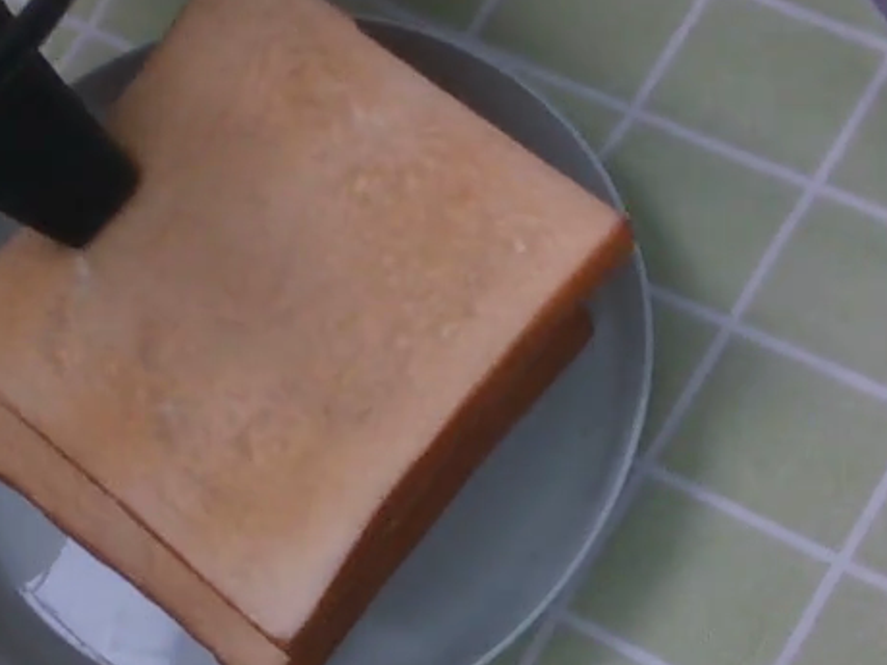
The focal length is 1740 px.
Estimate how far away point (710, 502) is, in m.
0.394
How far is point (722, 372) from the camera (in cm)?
40.3
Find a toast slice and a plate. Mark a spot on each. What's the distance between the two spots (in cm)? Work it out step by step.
Toast slice: pixel (245, 357), depth: about 39.2 cm
Plate: pixel (49, 617), depth: about 41.9 cm
Difference in the image plane: about 7.7 cm
Depth difference = 41.9 - 39.2 = 2.7 cm
Distance = sqrt(difference in the image plane^2 + depth difference^2) = sqrt(7.7^2 + 2.7^2) = 8.2 cm
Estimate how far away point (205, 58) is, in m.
0.407
